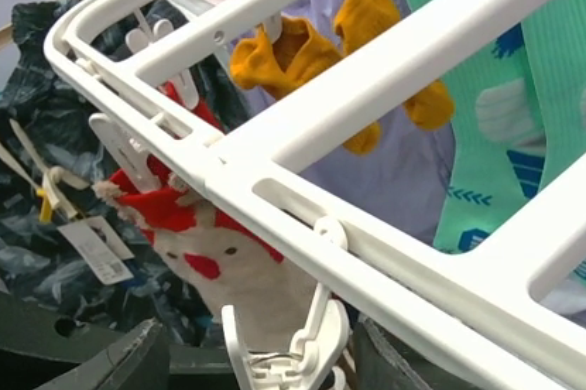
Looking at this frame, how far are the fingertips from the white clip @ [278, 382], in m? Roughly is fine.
Around 0.02 m
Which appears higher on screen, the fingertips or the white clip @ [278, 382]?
The fingertips
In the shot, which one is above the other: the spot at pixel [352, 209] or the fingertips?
The spot at pixel [352, 209]
